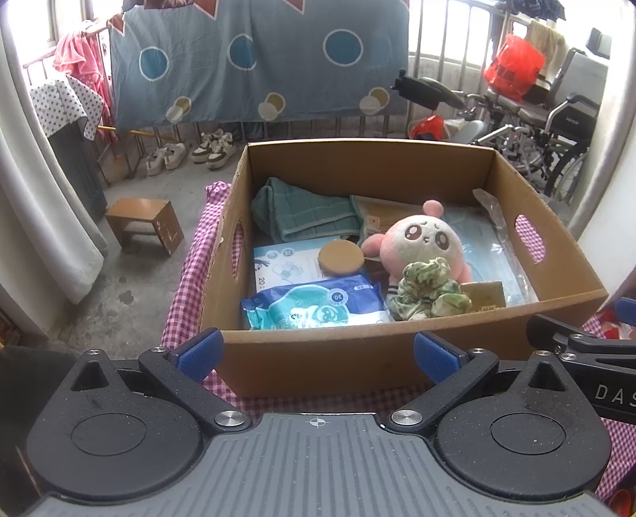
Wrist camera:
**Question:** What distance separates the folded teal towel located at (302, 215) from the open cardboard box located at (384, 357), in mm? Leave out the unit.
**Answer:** 234

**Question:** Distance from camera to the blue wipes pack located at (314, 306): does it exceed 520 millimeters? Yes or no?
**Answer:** No.

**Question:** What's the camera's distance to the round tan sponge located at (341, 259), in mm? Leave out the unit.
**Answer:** 340

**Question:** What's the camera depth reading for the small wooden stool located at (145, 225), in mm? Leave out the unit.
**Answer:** 1010

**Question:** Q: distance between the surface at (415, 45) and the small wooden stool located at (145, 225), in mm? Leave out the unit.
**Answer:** 1621

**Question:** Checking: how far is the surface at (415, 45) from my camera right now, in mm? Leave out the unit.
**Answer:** 1273

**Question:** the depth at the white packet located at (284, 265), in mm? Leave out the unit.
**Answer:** 342

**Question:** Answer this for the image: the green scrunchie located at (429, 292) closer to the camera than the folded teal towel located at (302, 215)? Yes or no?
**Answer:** Yes.

